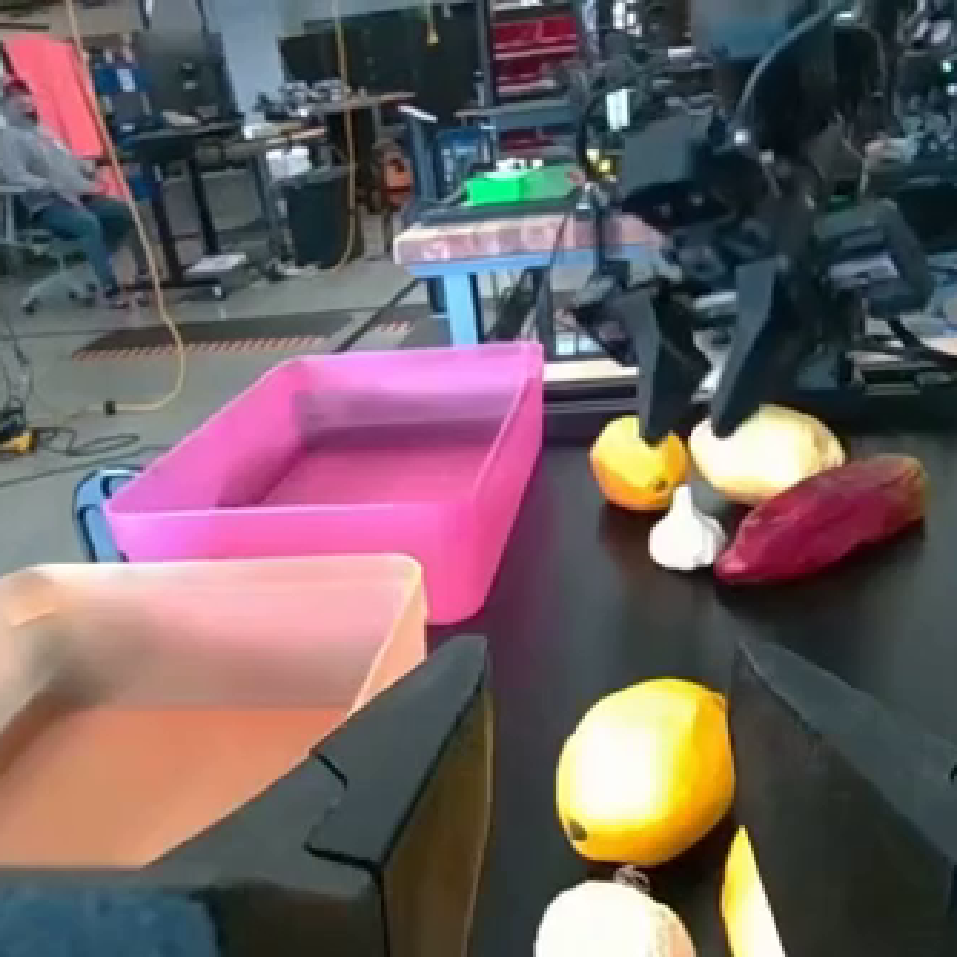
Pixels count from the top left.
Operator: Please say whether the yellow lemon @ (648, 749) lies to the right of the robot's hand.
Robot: yep
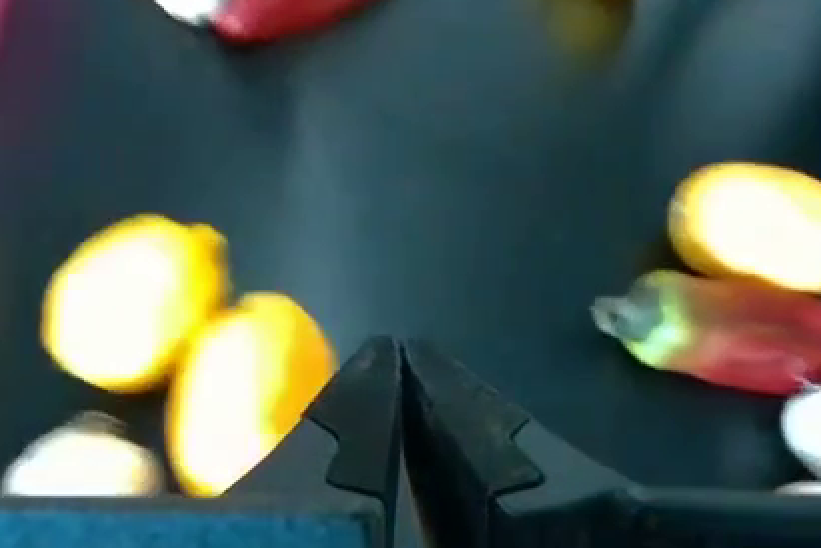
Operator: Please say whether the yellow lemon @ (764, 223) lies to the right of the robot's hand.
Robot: yep
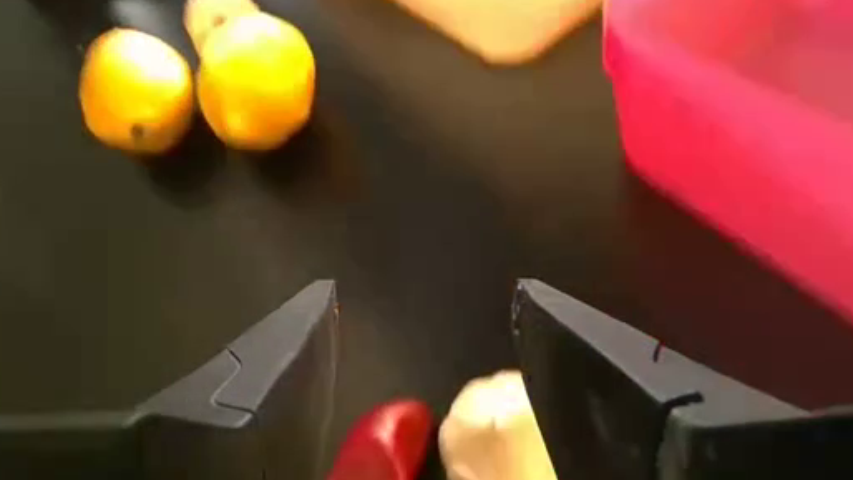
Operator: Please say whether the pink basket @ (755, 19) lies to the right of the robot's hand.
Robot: yep
